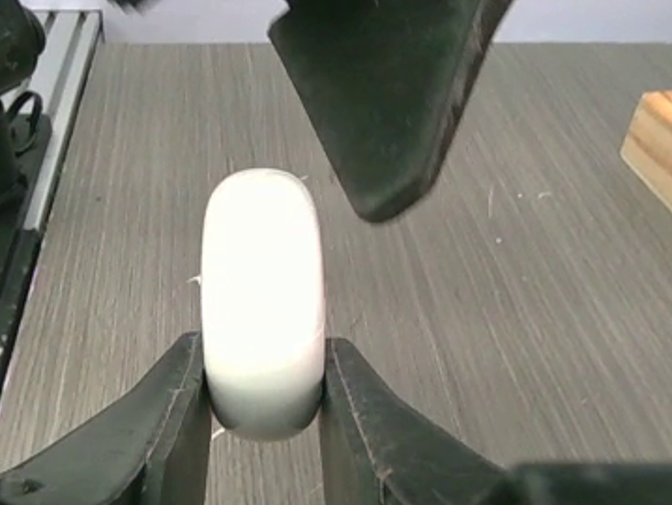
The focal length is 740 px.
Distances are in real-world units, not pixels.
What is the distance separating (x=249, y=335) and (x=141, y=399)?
0.019 meters

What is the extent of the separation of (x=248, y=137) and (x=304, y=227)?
0.435 metres

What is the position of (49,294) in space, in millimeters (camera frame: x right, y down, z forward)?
(-163, 24, 407)

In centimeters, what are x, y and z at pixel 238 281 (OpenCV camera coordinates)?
(-1.5, 0.5, 11.5)

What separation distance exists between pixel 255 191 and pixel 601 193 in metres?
0.444

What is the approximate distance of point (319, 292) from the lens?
0.390ft

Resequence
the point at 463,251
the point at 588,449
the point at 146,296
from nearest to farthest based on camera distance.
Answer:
1. the point at 588,449
2. the point at 146,296
3. the point at 463,251

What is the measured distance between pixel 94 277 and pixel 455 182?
10.00 inches

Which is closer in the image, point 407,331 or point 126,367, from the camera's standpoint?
point 126,367

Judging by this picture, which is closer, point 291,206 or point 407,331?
point 291,206

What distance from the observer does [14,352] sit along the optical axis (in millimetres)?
373

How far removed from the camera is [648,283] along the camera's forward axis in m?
0.455

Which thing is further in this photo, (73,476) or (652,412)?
(652,412)

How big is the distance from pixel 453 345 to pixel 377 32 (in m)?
0.280

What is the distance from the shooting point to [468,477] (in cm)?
7.7

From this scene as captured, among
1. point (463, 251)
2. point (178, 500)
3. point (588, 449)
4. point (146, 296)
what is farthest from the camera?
point (463, 251)

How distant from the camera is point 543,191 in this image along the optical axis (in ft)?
1.711

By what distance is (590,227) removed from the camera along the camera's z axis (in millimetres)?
494

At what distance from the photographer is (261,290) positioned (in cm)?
11.4

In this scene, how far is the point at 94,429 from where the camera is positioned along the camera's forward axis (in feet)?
0.306

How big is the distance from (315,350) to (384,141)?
39mm

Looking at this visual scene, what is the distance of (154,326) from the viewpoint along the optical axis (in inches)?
15.58

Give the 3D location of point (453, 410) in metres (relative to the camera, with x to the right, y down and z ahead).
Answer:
(0.058, 0.078, 0.369)
